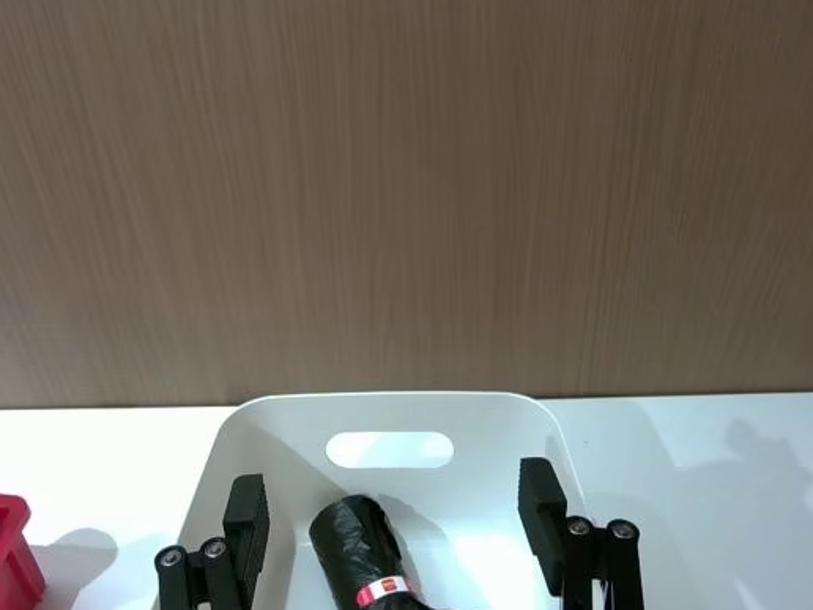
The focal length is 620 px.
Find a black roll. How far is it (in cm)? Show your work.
Pixel: (355, 543)
Edges: (328, 579), (397, 548)
Apparent size = √((397 − 328)² + (579 − 548)²) = 76 px
Actual size ≈ 4.5 cm
Depth = focal length × actual size ÷ apparent size = 620 × 4.5 ÷ 76 = 36.7 cm
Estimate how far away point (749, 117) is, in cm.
41.5
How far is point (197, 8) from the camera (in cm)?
38.6
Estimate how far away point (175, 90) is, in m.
0.414
